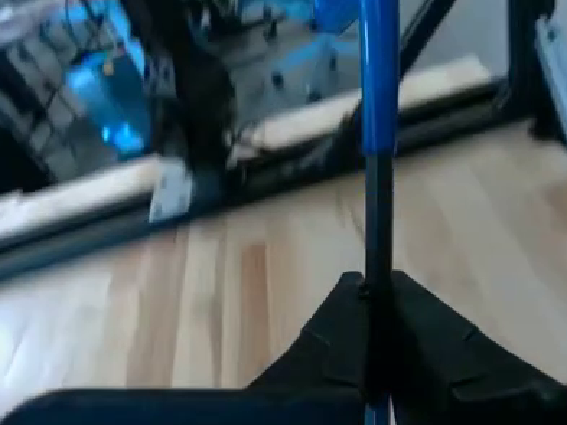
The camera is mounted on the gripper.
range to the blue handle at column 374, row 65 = 8.4 centimetres.
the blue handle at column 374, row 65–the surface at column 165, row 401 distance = 6.8 centimetres.
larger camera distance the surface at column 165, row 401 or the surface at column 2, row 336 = The surface at column 2, row 336.
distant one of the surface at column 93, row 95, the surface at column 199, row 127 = The surface at column 93, row 95.
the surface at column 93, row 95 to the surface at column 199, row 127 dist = 203.7 centimetres.
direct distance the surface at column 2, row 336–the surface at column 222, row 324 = 25.8 centimetres.
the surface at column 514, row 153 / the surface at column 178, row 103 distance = 33.8 centimetres.
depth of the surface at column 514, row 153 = 45.9 centimetres.
